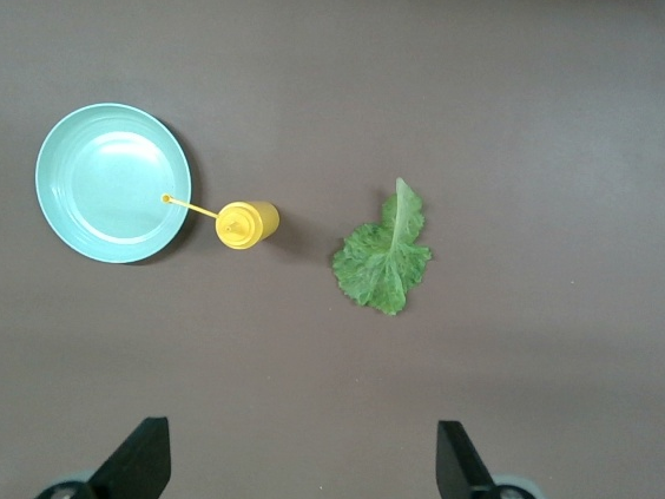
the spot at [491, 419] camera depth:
61.9 centimeters
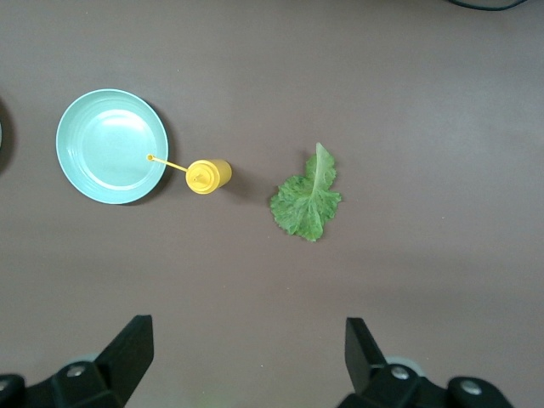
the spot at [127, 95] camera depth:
56.2 centimeters
